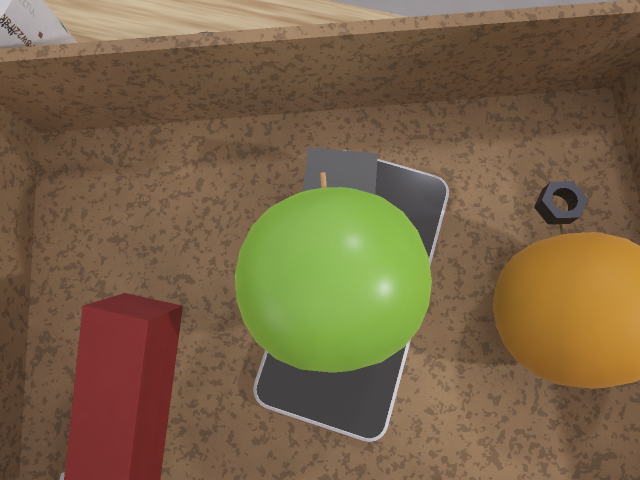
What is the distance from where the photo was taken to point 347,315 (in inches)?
6.32

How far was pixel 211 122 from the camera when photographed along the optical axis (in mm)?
291

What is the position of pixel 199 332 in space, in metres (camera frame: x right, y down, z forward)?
(-0.069, 0.053, 0.262)

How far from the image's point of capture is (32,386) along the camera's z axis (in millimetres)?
256

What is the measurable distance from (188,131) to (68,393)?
16.8 cm

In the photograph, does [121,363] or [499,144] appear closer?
[121,363]

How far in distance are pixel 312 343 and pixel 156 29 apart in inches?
10.02

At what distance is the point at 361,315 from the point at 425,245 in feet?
0.377

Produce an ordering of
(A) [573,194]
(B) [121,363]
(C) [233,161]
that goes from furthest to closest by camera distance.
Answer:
1. (C) [233,161]
2. (A) [573,194]
3. (B) [121,363]

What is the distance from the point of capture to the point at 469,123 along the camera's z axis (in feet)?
0.952

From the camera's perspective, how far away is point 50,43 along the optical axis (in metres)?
0.261

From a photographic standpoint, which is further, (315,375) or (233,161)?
(233,161)

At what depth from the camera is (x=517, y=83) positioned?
0.919 ft

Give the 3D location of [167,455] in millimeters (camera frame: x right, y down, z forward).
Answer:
(-82, 116, 248)

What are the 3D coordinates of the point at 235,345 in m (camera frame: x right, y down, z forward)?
(-0.048, 0.060, 0.260)

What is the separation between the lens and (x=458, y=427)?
25.0cm

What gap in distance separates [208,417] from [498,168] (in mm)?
224

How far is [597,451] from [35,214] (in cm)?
34.8

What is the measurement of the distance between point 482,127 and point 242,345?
198 mm

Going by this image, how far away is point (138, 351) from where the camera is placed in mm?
189

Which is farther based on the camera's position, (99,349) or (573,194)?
(573,194)

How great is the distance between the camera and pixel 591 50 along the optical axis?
253 mm

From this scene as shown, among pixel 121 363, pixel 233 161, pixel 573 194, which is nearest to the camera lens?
pixel 121 363
